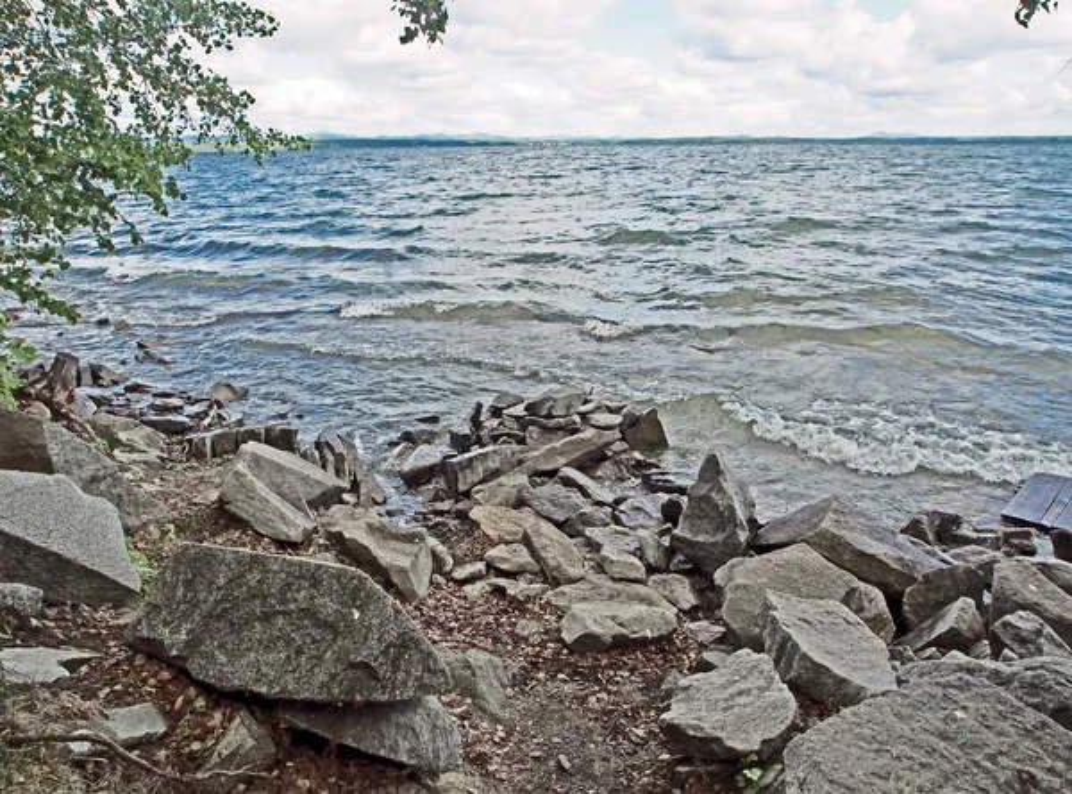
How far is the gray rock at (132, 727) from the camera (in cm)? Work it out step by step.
Edges: (106, 730), (166, 718)
Actual span ~ 25.0 cm
Span in the image = sqrt((166 - 106)**2 + (730 - 718)**2) = 61 px
Focal length ~ 840 px
Distance = focal length * actual span / span in the image = 840 * 25.0 / 61 = 344.3 cm
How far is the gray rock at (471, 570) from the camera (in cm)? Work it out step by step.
Edges: (450, 577), (487, 568)
Actual span ~ 31.7 cm
Span in the image = sqrt((487 - 450)**2 + (577 - 568)**2) = 38 px
Distance = focal length * actual span / span in the image = 840 * 31.7 / 38 = 700.7 cm
